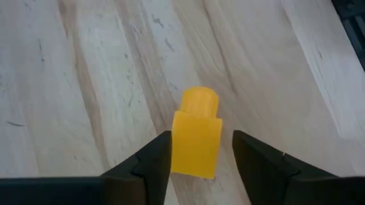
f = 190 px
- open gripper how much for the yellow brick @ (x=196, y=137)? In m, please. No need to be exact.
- 0.03 m
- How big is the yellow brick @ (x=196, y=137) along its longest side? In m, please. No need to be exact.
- 0.05 m
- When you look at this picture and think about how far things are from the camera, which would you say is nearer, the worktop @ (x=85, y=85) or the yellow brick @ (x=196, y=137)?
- the yellow brick
